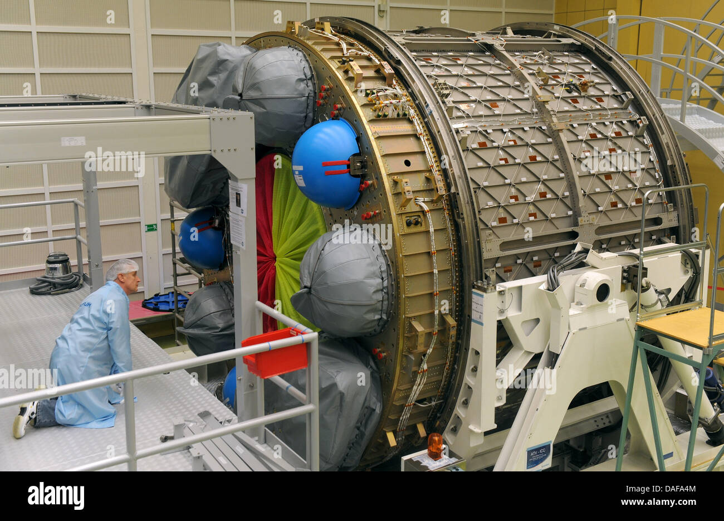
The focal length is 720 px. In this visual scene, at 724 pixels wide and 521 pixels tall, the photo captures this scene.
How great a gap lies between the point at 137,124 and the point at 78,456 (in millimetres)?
2318

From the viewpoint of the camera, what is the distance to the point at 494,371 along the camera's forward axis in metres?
5.55

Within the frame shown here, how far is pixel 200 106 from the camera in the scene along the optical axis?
19.0 ft

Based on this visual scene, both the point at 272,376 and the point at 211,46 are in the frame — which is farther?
the point at 211,46

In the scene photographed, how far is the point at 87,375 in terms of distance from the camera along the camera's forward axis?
5.45 metres

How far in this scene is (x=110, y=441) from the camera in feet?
17.1

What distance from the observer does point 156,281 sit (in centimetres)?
1129

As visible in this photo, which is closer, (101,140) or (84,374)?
(101,140)

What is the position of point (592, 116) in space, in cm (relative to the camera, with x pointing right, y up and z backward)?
(221, 138, -687)

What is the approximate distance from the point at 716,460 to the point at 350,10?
954 cm

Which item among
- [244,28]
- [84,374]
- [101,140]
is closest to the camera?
[101,140]

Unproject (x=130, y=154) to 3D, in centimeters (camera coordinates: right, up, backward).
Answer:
(-145, 66, -448)

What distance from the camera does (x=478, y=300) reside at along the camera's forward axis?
5.46 m

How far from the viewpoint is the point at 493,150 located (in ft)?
19.8

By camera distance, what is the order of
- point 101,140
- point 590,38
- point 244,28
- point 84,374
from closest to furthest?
point 101,140 → point 84,374 → point 590,38 → point 244,28

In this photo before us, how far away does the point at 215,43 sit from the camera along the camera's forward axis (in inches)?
257

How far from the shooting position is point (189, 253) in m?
7.62

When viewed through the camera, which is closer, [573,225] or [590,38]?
[573,225]

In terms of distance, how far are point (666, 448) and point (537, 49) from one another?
13.7 ft

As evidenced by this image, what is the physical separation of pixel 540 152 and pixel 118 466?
4.27m

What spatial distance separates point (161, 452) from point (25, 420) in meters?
1.70

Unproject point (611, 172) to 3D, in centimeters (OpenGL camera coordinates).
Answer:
(231, 82, -666)

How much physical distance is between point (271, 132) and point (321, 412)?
2378mm
